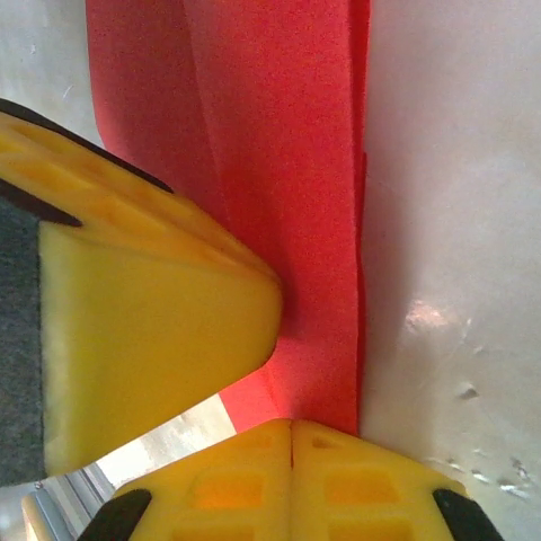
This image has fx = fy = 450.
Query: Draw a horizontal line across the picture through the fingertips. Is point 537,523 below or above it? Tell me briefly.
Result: In the picture, point 537,523 is below the fingertips.
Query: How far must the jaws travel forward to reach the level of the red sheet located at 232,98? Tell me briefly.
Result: 2 centimeters along the approach axis.
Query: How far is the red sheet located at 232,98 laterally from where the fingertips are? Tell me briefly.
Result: 1 centimeter to the left, more or less.
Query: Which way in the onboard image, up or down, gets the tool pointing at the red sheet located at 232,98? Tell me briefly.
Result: Up, in the camera frame.
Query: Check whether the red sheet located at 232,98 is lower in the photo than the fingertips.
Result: No.
